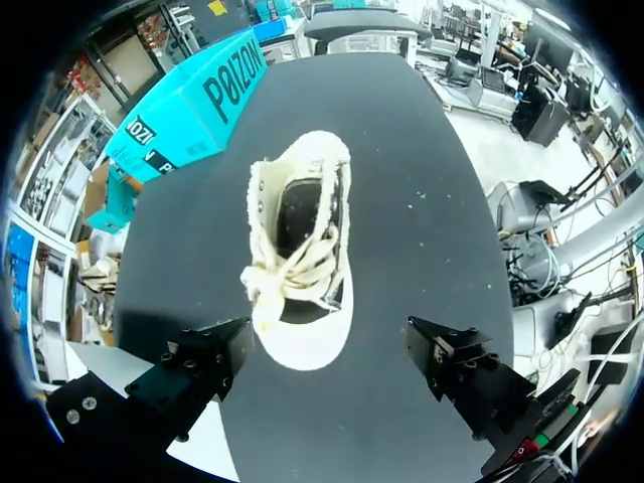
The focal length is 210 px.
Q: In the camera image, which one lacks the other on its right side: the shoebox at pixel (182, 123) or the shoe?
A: the shoe
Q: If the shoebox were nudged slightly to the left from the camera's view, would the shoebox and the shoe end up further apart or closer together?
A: further apart
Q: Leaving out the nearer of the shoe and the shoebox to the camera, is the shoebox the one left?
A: yes
